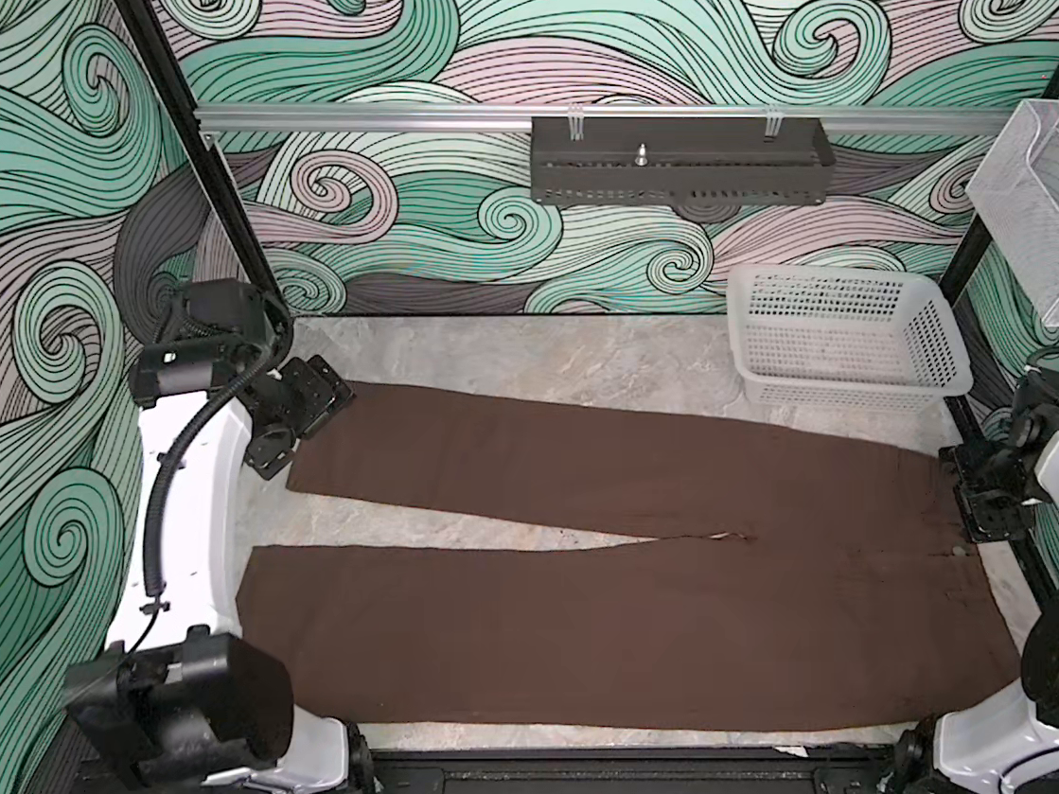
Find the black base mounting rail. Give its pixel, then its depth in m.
(850, 790), 0.753 m
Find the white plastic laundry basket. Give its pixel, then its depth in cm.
(802, 340), 121.6 cm
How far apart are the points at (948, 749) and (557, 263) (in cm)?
87.6
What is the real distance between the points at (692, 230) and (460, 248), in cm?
40.0
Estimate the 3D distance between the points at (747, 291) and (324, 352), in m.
0.750
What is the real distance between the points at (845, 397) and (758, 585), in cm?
33.7
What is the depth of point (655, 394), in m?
1.141
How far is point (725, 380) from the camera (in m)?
1.162
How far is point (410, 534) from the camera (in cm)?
97.0
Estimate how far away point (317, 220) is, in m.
1.137
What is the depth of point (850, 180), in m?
1.087
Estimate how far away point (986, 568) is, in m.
0.924
